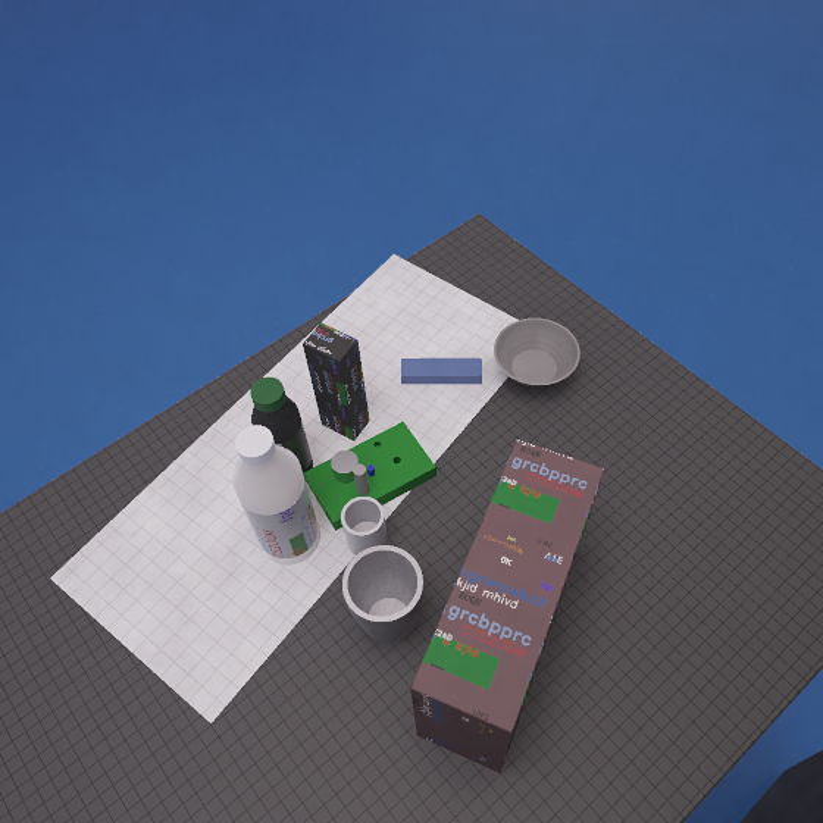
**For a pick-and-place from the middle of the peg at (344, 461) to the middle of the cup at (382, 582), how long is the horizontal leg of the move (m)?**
0.151

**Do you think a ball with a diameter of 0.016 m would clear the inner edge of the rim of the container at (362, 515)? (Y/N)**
Y.

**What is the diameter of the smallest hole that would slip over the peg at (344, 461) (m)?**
0.026

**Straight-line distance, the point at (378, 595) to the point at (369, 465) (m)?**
0.129

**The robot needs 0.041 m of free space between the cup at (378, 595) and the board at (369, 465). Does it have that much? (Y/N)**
Y.

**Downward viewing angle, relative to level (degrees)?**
56

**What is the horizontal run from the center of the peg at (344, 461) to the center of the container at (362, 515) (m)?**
0.069

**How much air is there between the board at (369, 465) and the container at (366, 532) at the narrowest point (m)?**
0.005

